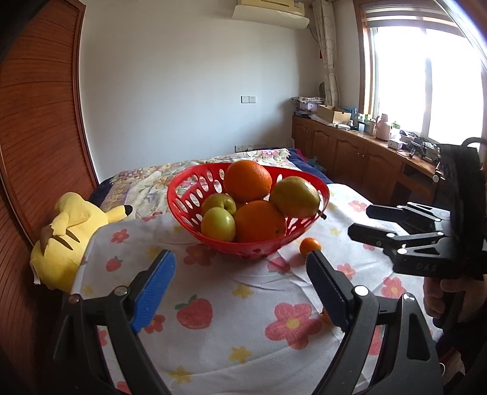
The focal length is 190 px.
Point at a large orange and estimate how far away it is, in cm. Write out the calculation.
Pixel: (247, 181)
Edge pixels: (224, 185), (270, 175)
Apparent size = sqrt((270 - 224)^2 + (185 - 175)^2) = 47 px
Real size: about 8.2 cm
Distance from the camera = focal length * real size / apparent size = 190 * 8.2 / 47 = 33.1 cm
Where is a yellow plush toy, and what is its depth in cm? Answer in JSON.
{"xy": [87, 215], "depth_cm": 47.5}
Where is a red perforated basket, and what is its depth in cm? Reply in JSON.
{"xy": [203, 180], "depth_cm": 35.8}
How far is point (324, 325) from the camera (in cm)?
17.8
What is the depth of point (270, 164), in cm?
131.4
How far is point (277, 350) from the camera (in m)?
0.16
